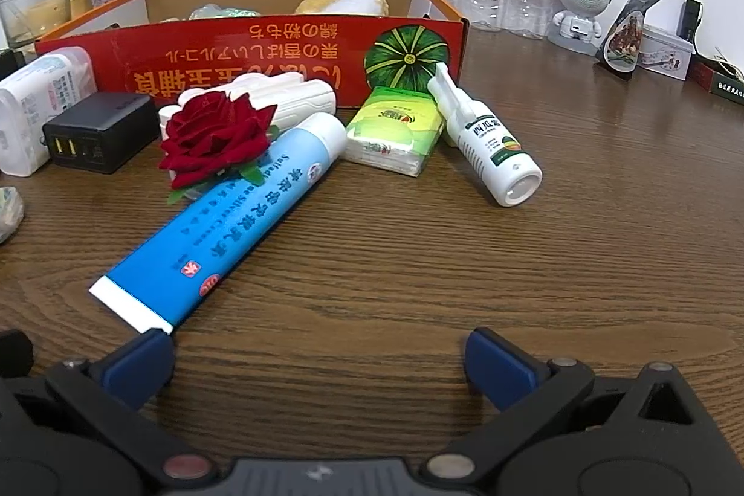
Question: If this image were a map with north pointing down, which of the green tissue pack or the white figurine would lie further north?
Answer: The green tissue pack

Question: Were the photo printed and hung upside down on a wall, which of the blue tube or the red rose at pixel (215,135) would be seen nearer the floor?
Answer: The red rose

Question: A tight bounding box around the white spray bottle at pixel (487,144) must grow to also include the black charger. Which side edge has to be pushed outward, the right or left one?
Answer: Left

Question: Bucketing x into two bins where bin 0 is the left half, which does the white spray bottle at pixel (487,144) fall in, column 1 or column 0?
Answer: Column 1

Question: Suppose a depth sensor read the black charger as exactly as far away as the white figurine, and the reading for the white figurine was accurate. Was the reading for the black charger too low or too high?
Answer: Too high

Question: If a sheet were pulled sideways across the picture so it covered the red rose at pixel (215,135) before the black charger, which side would it come from, right or left?
Answer: Right

